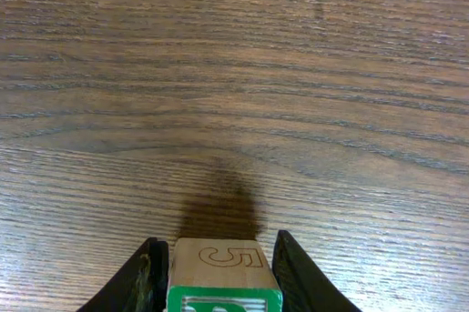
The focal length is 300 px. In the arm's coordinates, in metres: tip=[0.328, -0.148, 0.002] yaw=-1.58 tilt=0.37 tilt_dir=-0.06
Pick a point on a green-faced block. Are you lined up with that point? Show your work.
Green-faced block: pixel (222, 276)
Where the gripper would land: (206, 253)
Gap right in the picture ~ 0.004 m
Gap up in the picture ~ 0.000 m
Picture right, in the arm's axes = (cos(yaw), sin(yaw)) = (cos(-1.58), sin(-1.58)) = (-0.009, -1.000)
Picture up, in the arm's axes = (-sin(yaw), cos(yaw)) = (1.000, -0.009)
Move = gap right * picture right + gap up * picture up = 0.004 * (-0.009, -1.000) + 0.000 * (1.000, -0.009) = (0.000, -0.004) m
Target = tip + move = (0.328, -0.148) + (0.000, -0.004) = (0.328, -0.152) m
Distance to move = sqrt(0.000**2 + (-0.004)**2) = 0.004 m
Lined up (within 0.02 m)? 0.004 < 0.02, so yes
